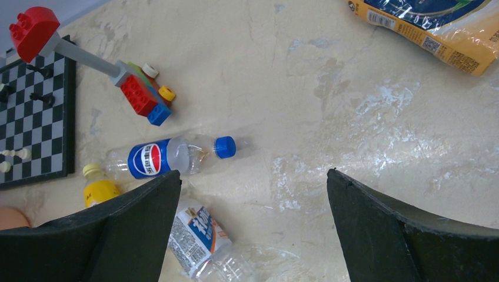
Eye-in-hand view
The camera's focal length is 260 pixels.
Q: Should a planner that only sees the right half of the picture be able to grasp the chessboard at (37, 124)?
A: no
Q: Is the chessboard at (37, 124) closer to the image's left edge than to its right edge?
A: yes
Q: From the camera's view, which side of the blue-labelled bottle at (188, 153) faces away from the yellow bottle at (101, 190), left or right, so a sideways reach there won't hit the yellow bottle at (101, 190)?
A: right
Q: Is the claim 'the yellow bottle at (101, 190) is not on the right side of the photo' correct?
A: yes
